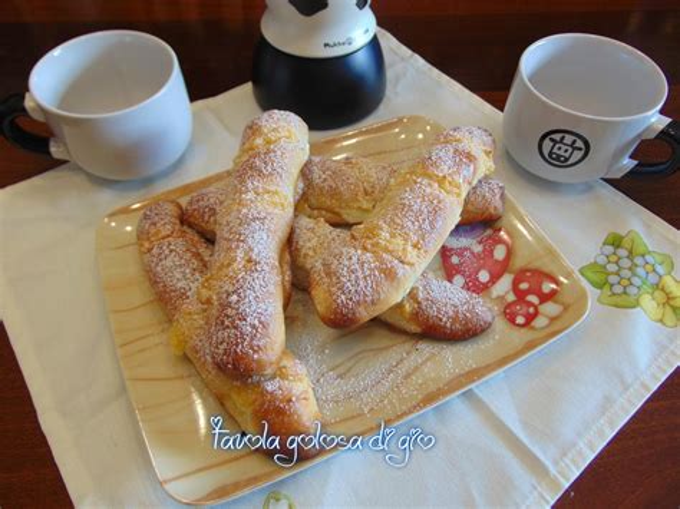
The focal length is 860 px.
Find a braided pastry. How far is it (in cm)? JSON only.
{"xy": [253, 248], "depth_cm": 39.5}
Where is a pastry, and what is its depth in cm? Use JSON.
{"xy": [343, 194], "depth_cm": 44.3}
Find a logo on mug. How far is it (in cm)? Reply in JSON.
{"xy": [563, 148], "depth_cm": 45.9}
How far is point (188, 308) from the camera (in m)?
0.394
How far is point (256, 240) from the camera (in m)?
0.399
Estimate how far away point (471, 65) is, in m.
0.565
